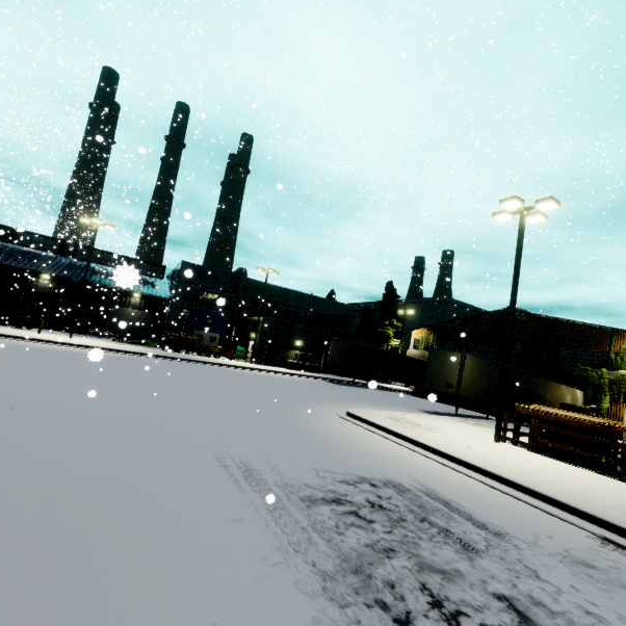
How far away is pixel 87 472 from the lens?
533cm

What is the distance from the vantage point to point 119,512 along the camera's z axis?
172 inches

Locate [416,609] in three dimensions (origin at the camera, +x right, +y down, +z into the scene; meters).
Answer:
(1.12, 3.25, 3.58)

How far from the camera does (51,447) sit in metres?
6.01

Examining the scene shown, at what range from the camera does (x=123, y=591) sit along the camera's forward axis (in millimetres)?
3105

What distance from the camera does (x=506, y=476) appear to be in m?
8.49

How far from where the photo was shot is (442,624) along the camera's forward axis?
3439 mm

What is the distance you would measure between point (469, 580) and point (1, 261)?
43.3 m

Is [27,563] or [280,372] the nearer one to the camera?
[27,563]

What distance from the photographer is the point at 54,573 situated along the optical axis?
3166mm

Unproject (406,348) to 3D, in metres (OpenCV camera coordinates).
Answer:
(18.23, 7.37, 65.74)

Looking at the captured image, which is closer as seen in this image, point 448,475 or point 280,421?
point 448,475

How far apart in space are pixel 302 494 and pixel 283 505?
0.65 metres

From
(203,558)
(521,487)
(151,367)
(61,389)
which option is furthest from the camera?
(151,367)

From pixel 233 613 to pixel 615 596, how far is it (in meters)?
5.22

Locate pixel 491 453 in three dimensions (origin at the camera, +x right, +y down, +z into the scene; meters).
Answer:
(5.90, 4.73, 11.07)

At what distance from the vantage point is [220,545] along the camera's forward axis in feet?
13.3

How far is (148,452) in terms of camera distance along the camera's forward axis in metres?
6.59

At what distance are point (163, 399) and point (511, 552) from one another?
10568 millimetres

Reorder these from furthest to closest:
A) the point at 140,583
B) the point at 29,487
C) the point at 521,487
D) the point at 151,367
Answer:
1. the point at 151,367
2. the point at 521,487
3. the point at 29,487
4. the point at 140,583

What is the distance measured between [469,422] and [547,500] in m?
10.9

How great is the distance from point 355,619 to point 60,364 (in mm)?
16903

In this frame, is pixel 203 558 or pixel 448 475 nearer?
pixel 203 558
